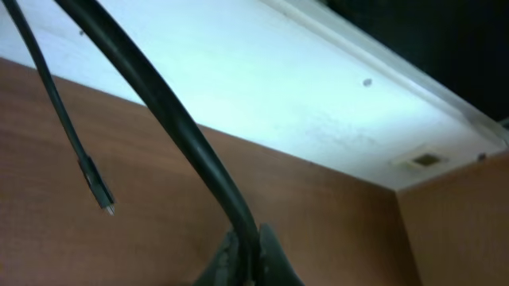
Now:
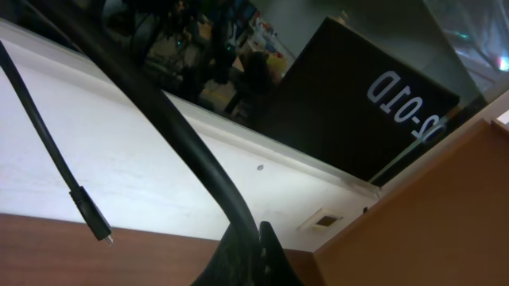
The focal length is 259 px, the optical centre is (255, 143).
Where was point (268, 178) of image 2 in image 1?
[373, 98]
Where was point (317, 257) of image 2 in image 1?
[400, 197]
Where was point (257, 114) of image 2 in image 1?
[376, 14]
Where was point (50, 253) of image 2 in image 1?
[157, 138]
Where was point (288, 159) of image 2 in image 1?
[403, 76]
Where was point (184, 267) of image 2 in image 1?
[268, 175]
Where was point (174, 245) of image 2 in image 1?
[259, 154]
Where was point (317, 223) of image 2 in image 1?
[414, 160]
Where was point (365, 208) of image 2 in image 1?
[482, 154]
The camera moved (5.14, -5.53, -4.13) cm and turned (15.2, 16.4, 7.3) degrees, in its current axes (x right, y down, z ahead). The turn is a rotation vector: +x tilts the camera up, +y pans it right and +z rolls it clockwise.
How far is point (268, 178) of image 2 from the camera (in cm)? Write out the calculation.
Match in image 1: (373, 98)
Lens distortion: small
Corrected for the turn = (373, 98) rotated by (-15.2, -16.4, -7.3) degrees = (289, 160)
Disparity in x = 289 - 268 = 21 px
Pixels from centre = 289 - 255 = 34 px
Depth = (focal length * move right - pixels from centre * move ahead) / disparity = (259 * 5.14 - 34 * (-4.13)) / 21 = (1331.26 - (-140.42)) / 21 = 1471.68 / 21 = 70.1 cm
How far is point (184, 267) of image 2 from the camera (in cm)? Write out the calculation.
Match in image 1: (268, 175)
Lens distortion: small
Corrected for the turn = (268, 175) rotated by (-15.2, -16.4, -7.3) degrees = (200, 254)
Disparity in x = 200 - 184 = 16 px
Pixels from centre = 200 - 255 = -55 px
Depth = (focal length * move right - pixels from centre * move ahead) / disparity = (259 * 5.14 - (-55) * (-4.13)) / 16 = (1331.26 - 227.15) / 16 = 1104.11 / 16 = 69.0 cm
